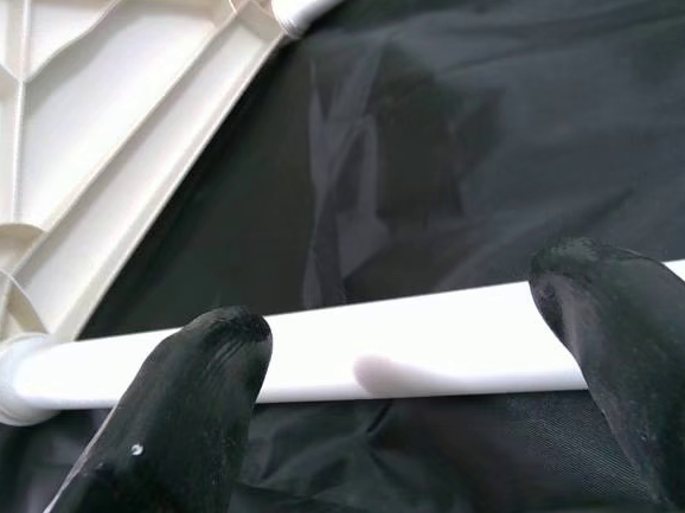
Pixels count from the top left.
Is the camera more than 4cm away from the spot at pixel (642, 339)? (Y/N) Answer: Y
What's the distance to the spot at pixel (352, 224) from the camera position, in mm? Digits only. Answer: 282
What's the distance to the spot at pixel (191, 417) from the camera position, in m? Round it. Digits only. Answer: 0.07
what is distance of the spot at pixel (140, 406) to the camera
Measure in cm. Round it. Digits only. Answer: 6
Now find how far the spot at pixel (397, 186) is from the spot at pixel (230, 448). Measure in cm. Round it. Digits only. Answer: 22
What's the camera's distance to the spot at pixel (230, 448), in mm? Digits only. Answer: 78
